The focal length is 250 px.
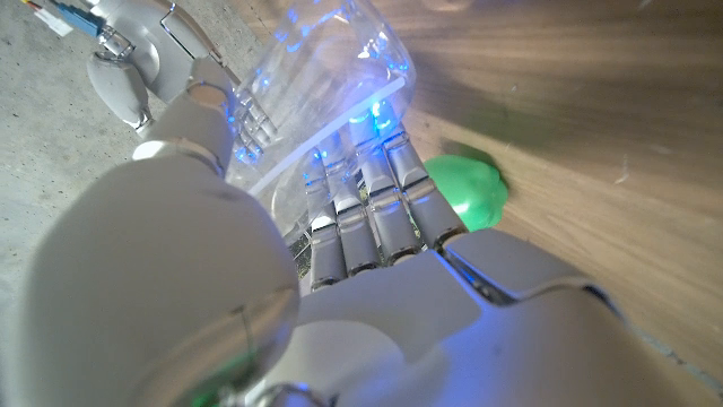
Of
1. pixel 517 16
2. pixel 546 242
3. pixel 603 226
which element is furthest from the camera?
pixel 546 242

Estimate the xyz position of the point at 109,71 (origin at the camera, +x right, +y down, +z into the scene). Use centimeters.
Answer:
(-24.8, -12.7, 25.5)

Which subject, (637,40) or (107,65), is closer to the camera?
(637,40)

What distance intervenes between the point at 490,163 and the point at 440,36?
0.10 metres

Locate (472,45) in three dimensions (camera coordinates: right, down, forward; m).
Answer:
(0.061, -0.078, 0.132)

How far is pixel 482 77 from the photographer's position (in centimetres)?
14.1

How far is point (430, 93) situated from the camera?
196 mm

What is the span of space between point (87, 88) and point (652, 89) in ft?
3.08

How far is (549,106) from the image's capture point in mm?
121

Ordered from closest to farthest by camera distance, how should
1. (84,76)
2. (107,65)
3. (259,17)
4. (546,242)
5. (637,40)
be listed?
(637,40) < (546,242) < (107,65) < (259,17) < (84,76)

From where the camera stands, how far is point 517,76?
4.85 inches

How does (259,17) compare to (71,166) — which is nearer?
(259,17)

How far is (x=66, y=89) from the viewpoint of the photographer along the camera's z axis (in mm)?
593

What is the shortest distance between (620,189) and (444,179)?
99 mm

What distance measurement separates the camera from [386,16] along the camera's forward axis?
17.2cm

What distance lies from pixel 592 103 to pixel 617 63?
0.02m

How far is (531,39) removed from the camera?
0.10 metres

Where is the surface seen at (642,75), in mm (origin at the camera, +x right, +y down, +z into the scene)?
(96, -41, 85)

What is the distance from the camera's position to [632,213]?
12.7cm

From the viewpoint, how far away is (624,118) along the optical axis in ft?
0.32

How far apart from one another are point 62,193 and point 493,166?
1007 mm

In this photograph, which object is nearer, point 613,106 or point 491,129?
point 613,106

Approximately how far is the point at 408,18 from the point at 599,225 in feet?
0.54
